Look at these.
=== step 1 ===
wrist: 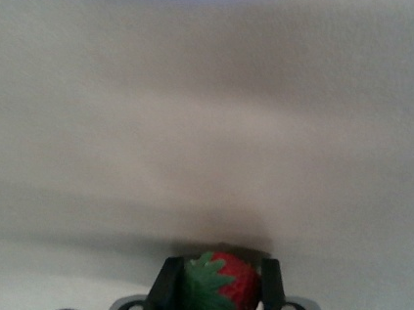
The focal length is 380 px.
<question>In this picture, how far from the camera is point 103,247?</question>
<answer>0.161 m.</answer>
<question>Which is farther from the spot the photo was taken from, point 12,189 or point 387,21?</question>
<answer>Point 12,189.</answer>
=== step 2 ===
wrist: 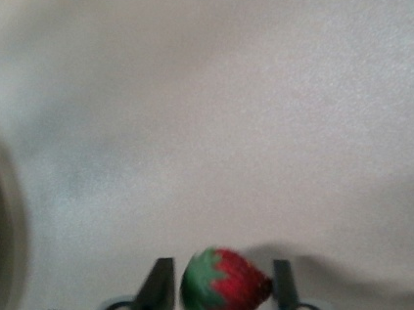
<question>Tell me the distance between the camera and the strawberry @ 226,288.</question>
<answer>0.139 m.</answer>
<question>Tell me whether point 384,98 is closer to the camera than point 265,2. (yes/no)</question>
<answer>Yes.</answer>
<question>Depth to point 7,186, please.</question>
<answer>0.326 m.</answer>
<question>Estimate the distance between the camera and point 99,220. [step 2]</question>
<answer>0.255 m.</answer>
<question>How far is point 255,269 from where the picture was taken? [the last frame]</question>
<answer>0.149 m.</answer>
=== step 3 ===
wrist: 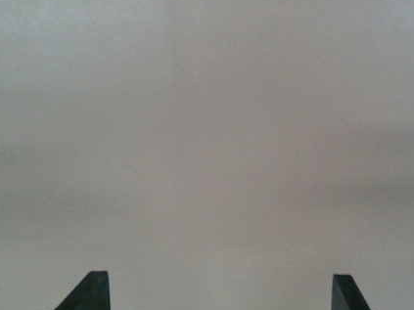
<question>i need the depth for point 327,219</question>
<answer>0.579 m.</answer>
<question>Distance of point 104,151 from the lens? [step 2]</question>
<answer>0.247 m.</answer>
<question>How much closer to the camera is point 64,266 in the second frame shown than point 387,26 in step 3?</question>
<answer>0.207 m.</answer>
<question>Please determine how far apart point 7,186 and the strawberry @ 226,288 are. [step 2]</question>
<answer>0.252 m.</answer>
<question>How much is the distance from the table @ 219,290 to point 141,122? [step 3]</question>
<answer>0.303 m.</answer>
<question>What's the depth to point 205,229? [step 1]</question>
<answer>0.153 m.</answer>
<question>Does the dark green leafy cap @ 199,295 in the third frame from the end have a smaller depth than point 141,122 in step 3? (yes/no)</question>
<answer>Yes.</answer>
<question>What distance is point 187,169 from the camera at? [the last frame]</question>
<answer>0.582 m.</answer>
